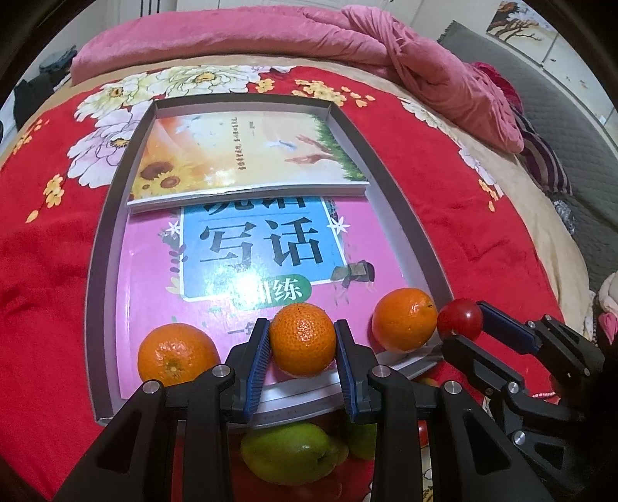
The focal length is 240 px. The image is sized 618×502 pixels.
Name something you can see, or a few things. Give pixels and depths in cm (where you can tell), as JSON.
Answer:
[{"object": "pink book", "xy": [247, 270], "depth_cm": 15.0}, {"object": "red floral blanket", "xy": [42, 270]}, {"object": "sunflower-covered book", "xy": [240, 154], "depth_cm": 18.9}, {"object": "shallow grey tray", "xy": [101, 247], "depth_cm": 10.7}, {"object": "orange", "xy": [302, 339], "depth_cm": 10.1}]

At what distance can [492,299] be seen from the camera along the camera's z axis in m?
0.193

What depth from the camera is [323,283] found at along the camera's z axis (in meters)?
0.159

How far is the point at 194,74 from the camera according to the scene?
263 millimetres

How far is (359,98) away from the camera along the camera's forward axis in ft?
1.014

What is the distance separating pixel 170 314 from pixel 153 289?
21mm

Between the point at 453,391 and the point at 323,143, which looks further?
the point at 323,143

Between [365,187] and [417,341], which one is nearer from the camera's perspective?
[417,341]

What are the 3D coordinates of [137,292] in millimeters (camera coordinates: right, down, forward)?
(-105, 18, 124)

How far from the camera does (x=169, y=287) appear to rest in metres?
0.131

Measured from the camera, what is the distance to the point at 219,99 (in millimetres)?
212

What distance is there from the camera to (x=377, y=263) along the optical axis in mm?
179

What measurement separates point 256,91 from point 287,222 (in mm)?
236

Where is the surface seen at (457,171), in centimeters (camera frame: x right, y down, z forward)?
(22.8, -13.9, 28.3)

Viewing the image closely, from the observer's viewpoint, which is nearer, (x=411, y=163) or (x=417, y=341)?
(x=417, y=341)

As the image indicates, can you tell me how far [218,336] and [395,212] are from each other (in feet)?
0.552

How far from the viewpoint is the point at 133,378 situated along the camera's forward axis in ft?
0.325

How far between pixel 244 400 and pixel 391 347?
96mm
